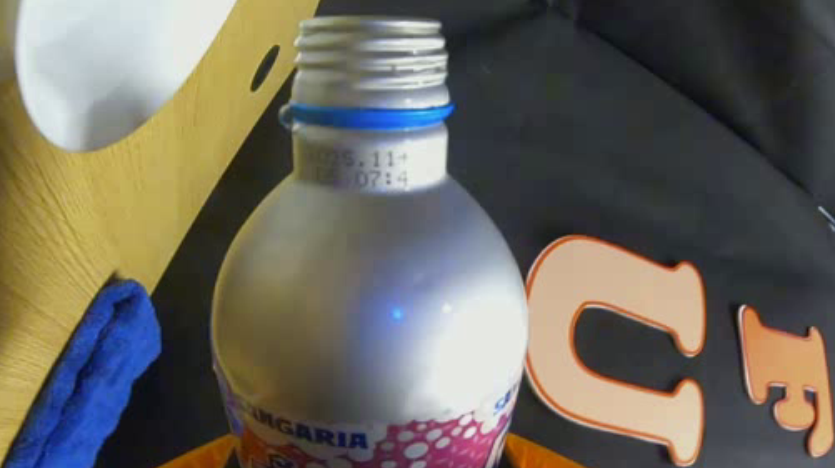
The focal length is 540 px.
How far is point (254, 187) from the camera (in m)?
0.58
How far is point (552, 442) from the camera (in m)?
0.46
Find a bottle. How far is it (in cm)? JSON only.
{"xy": [370, 320], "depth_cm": 8.1}
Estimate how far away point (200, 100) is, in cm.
37.8
